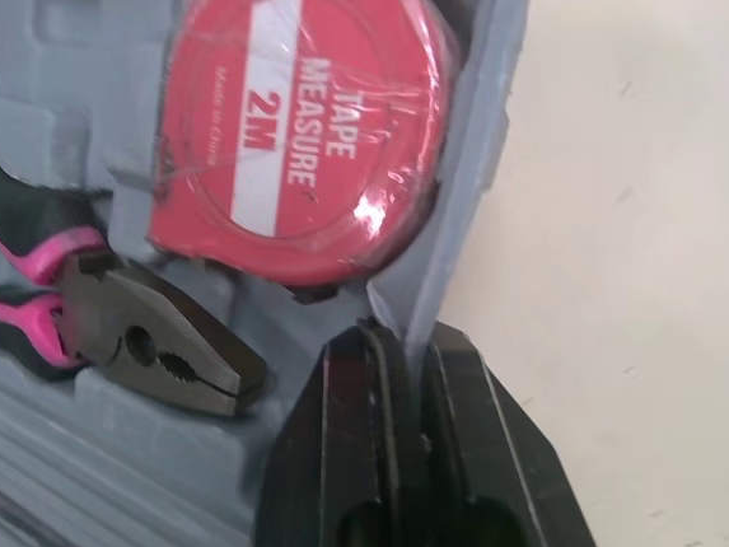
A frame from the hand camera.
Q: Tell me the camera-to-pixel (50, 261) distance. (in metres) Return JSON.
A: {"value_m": 0.118}
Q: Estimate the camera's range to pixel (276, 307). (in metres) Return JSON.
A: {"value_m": 0.115}
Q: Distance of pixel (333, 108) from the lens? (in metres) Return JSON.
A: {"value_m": 0.083}
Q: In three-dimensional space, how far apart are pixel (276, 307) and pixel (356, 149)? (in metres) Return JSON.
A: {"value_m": 0.047}
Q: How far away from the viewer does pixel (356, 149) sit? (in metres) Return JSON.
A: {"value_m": 0.082}
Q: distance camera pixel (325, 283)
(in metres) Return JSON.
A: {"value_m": 0.089}
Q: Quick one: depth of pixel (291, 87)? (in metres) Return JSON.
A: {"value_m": 0.084}
